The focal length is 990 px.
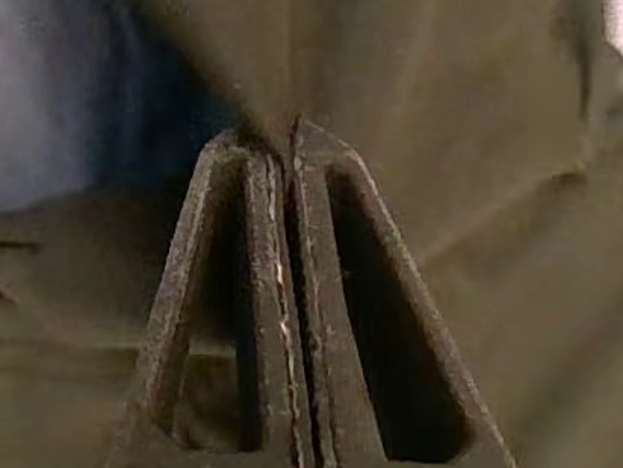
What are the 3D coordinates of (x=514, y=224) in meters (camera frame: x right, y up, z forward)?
(0.058, 0.003, 0.295)

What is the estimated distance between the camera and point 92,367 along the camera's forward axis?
0.701 feet

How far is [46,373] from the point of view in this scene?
211mm

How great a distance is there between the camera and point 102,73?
0.218m

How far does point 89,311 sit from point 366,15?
96 millimetres

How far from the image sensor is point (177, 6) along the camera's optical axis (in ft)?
0.661

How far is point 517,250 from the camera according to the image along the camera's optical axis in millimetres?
298

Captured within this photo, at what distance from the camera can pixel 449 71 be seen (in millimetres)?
259

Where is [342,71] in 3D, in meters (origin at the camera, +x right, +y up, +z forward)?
(0.007, 0.038, 0.233)

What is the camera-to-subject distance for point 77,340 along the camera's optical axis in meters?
0.207

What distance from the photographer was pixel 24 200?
0.214 meters

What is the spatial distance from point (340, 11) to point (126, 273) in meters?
0.081

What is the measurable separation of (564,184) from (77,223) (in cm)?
15.7

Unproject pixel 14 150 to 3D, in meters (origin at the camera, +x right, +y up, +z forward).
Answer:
(-0.066, 0.019, 0.212)

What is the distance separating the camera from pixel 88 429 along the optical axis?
21.4 centimetres
